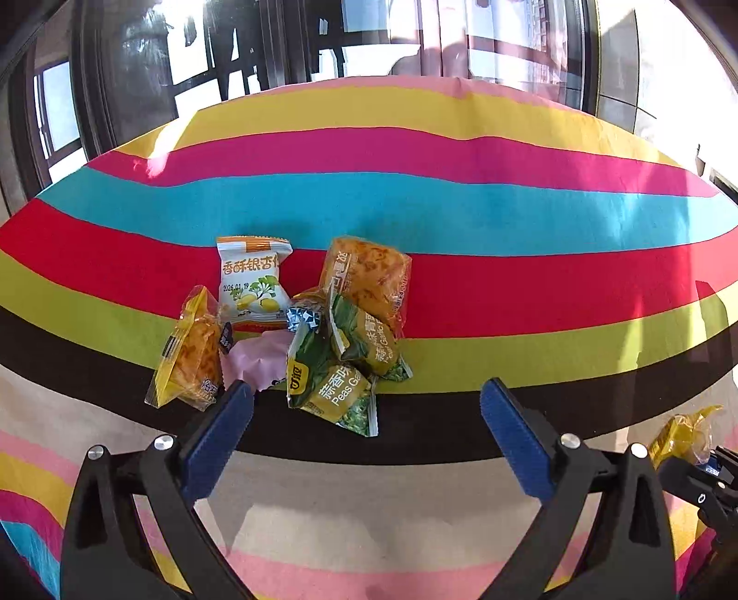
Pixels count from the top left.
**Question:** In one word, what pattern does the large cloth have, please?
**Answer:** Striped

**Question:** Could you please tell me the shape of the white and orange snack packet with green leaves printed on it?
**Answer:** Roughly rectangular

**Question:** Which is farther from the spot the photo was taken from, the cloth located at column 507, row 222 or the pink wrapper located at column 258, row 360?
**Answer:** the cloth

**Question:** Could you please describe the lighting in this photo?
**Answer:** Bright sunlight comes in from the window side, leaving patches of glare and shadow on the cloth.

